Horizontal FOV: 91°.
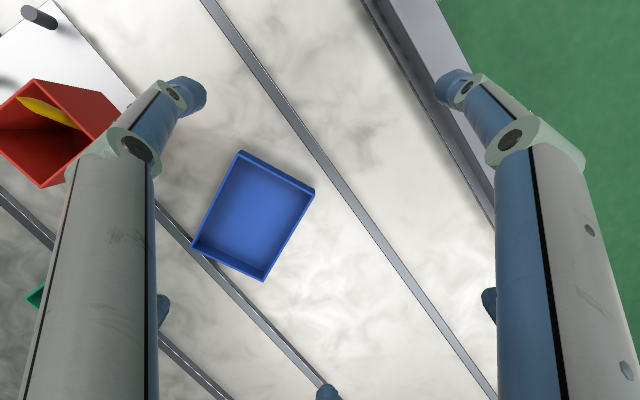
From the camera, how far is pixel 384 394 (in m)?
0.59

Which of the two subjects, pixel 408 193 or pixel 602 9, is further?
pixel 602 9

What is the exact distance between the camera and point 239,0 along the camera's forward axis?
1.271ft

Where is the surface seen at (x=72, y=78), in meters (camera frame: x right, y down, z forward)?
(-0.308, -0.151, 0.392)

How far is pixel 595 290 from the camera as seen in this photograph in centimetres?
4.2

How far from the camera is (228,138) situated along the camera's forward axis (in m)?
0.44

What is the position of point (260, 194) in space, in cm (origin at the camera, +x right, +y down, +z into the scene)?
(-8.7, -0.8, 45.9)

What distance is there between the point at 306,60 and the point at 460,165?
258 mm

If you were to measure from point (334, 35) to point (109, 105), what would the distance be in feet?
0.93

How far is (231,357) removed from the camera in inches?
21.83

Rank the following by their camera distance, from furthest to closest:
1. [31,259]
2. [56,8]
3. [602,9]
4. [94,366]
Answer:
[602,9] > [31,259] > [56,8] > [94,366]

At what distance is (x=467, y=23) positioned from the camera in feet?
3.69

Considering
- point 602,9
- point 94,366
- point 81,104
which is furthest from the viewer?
point 602,9

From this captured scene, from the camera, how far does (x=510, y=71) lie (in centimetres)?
118.0

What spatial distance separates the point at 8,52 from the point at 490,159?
1.764ft

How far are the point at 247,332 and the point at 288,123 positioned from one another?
0.36 meters

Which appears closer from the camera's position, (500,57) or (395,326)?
(395,326)

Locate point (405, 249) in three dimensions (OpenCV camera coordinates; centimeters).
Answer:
(13.6, 7.9, 50.0)

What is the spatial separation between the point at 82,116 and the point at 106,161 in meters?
0.29

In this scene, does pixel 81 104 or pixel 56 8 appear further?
pixel 56 8

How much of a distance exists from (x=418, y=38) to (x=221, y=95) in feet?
0.84

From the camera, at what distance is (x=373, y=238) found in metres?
0.48

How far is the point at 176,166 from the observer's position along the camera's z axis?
44.8 cm
